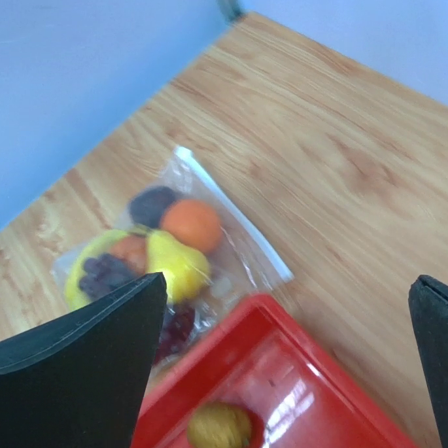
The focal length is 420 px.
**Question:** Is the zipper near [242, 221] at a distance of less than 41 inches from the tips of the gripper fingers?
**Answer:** yes

